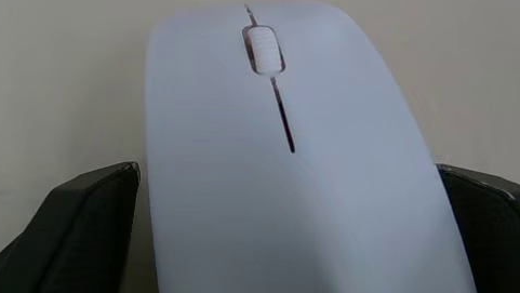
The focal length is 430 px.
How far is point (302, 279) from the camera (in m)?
0.067
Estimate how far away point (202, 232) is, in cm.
7.3
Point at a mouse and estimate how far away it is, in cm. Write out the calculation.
Position in the image: (288, 201)
Edges: (152, 217), (444, 193)
Apparent span = √((444 - 152)² + (217 - 193)²) = 293 px
Actual span ≈ 5.4 cm
Depth = focal length × actual span / apparent span = 430 × 5.4 / 293 = 7.9 cm
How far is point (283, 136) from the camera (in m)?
0.079
